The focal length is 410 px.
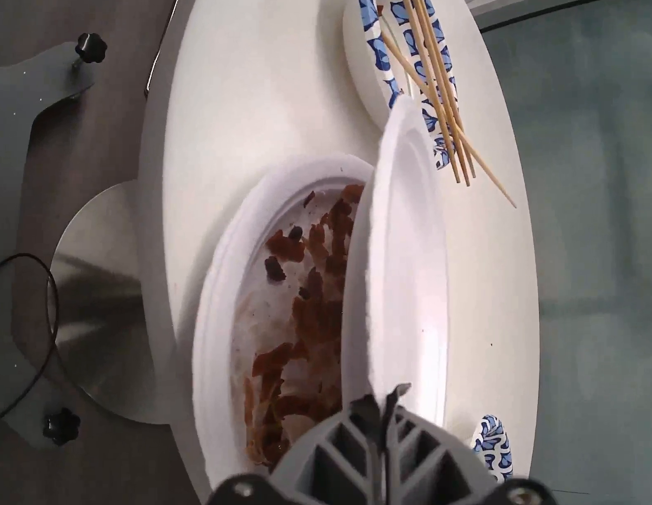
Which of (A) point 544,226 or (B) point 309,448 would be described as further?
(A) point 544,226

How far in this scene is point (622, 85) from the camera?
93.4 cm

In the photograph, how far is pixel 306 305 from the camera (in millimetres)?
234

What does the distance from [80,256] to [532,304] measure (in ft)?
3.161

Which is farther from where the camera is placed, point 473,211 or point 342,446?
point 473,211

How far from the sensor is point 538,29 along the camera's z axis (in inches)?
44.46

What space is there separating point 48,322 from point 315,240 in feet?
2.498

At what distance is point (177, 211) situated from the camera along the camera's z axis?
0.182m

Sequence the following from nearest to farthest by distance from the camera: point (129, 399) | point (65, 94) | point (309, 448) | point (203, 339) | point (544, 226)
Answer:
point (309, 448) → point (203, 339) → point (65, 94) → point (129, 399) → point (544, 226)

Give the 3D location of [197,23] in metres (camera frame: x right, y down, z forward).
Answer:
(-0.065, -0.114, 0.203)

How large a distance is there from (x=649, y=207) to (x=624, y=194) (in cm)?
6.7

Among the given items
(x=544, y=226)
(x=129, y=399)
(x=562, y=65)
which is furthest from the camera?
(x=562, y=65)

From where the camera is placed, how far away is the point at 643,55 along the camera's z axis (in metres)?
0.910

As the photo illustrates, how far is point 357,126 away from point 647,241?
34.43 inches

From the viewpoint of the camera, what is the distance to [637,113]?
0.893 m

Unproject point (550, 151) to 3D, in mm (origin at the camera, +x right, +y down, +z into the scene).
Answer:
(596, -285, 1017)

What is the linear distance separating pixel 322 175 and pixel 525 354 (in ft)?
2.110

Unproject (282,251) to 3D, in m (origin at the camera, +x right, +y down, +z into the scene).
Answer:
(-0.024, -0.002, 0.224)

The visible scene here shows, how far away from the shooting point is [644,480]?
0.675 m

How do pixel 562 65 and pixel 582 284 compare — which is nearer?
pixel 582 284

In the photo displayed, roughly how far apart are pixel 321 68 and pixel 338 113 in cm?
3.1

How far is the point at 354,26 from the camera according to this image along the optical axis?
265 mm

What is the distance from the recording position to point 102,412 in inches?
32.28
